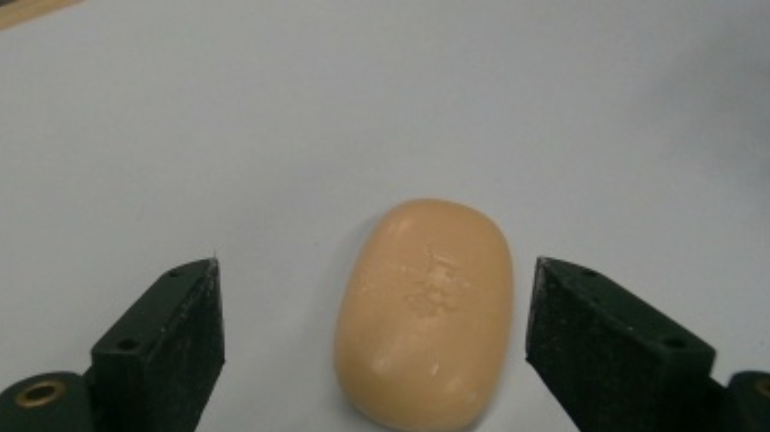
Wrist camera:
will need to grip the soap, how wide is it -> Approximately 5.6 cm.
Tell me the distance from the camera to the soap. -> About 15.1 cm from the camera.
